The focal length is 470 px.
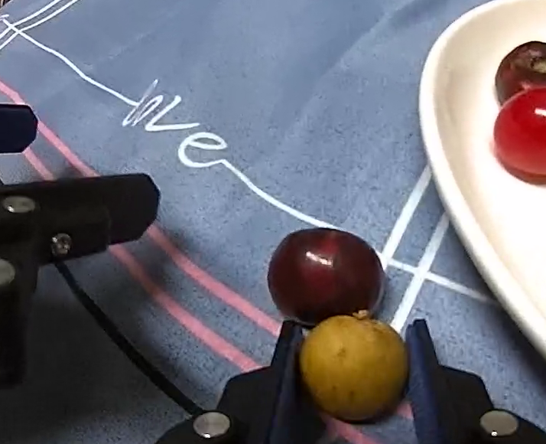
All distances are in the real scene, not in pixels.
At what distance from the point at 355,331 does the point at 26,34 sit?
299 mm

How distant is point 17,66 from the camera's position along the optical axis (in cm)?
25.1

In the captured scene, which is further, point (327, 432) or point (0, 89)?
point (0, 89)

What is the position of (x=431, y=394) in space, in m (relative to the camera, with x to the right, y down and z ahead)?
(0.031, 0.035, 0.085)

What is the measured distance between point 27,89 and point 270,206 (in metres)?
0.17

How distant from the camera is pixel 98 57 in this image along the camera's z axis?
0.809 ft

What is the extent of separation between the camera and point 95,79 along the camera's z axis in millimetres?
231

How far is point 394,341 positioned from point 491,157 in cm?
8.1

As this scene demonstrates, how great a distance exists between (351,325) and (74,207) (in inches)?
2.77

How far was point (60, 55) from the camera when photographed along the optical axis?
252mm

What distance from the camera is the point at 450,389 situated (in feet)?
0.28

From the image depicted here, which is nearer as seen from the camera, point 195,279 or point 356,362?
point 356,362

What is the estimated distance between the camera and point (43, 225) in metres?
0.09

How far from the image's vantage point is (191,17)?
26.0 centimetres

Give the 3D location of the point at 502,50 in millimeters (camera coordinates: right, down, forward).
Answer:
(98, -76, 178)

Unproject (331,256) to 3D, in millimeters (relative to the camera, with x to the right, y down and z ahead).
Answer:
(15, 9, 119)

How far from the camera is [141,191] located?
121mm

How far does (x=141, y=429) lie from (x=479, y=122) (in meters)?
0.15

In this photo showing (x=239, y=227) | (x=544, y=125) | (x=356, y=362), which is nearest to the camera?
(x=356, y=362)

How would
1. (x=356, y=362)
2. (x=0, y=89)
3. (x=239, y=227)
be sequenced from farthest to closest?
(x=0, y=89) > (x=239, y=227) > (x=356, y=362)

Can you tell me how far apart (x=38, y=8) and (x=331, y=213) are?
0.29m

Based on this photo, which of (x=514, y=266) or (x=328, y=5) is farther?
(x=328, y=5)

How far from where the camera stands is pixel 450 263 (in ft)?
0.44
